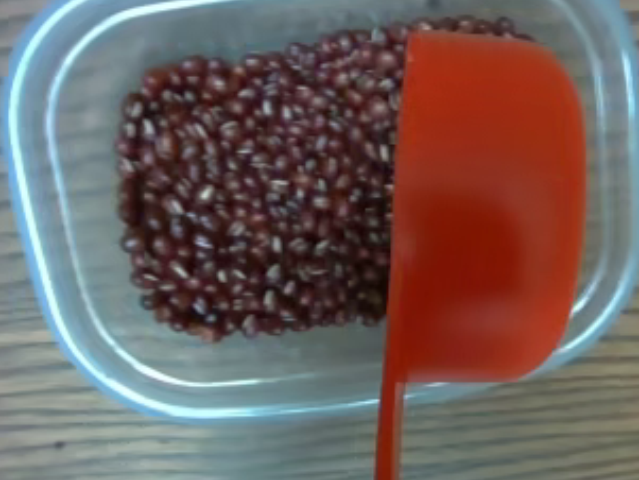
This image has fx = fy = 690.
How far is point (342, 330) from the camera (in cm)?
25.6
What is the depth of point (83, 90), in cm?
22.6
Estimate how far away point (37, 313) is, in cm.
24.4
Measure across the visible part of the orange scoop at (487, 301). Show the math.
Actual span: about 2.9 cm
Opposite edges: (389, 295), (569, 307)
Span in pixels = sqrt((569 - 389)^2 + (307 - 295)^2) = 180 px
